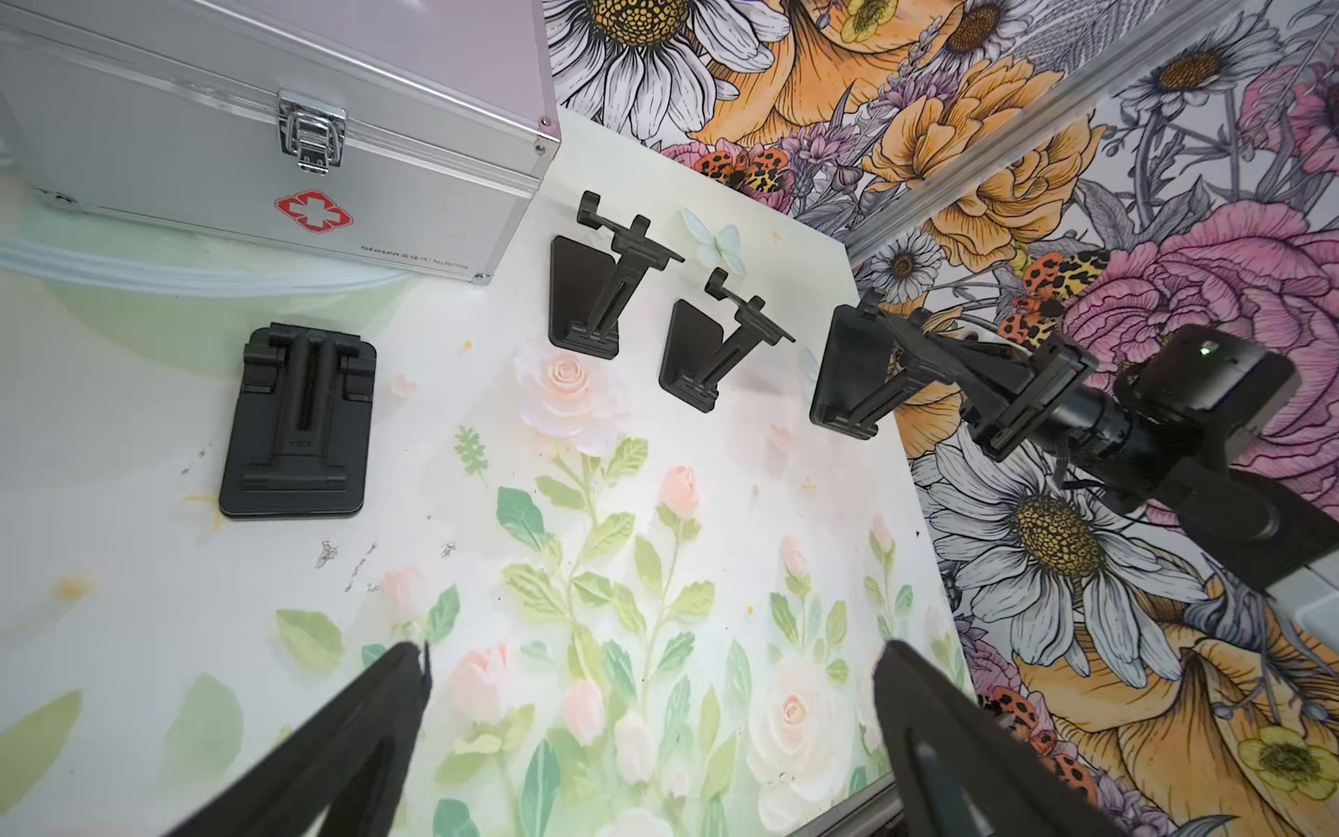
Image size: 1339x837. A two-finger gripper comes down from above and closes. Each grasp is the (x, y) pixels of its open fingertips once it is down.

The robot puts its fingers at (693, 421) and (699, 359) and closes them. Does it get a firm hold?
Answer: No

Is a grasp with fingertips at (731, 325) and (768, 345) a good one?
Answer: No

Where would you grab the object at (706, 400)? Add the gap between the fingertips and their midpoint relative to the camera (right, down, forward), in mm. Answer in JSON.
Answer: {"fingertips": [[718, 319], [778, 364]], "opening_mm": 81, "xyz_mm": [91, -57, 454]}

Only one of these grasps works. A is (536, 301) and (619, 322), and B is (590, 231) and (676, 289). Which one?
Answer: B

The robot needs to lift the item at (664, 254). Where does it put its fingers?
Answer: [[593, 238], [674, 285]]

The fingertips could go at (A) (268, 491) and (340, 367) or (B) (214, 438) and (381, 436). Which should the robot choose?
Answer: B

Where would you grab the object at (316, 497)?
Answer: [[211, 418], [386, 430]]

